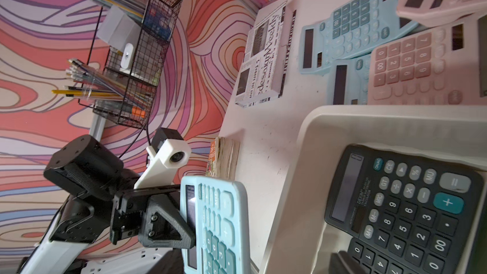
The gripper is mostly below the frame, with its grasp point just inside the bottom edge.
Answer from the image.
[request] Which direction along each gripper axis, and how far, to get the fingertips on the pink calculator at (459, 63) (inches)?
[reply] 9.8 inches right, 3.0 inches up and 7.9 inches forward
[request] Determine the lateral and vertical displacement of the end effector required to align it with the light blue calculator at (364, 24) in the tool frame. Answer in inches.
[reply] 7.4 inches right and 5.1 inches up
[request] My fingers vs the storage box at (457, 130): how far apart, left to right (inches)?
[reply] 6.4 inches right
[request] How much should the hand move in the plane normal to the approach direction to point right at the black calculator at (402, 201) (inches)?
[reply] 7.0 inches right and 2.7 inches down
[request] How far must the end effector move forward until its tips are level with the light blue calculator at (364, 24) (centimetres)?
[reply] 34.9 centimetres
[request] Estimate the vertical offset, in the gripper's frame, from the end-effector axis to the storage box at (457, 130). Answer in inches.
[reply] 1.3 inches up
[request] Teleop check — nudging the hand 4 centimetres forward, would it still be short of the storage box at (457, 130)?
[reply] yes
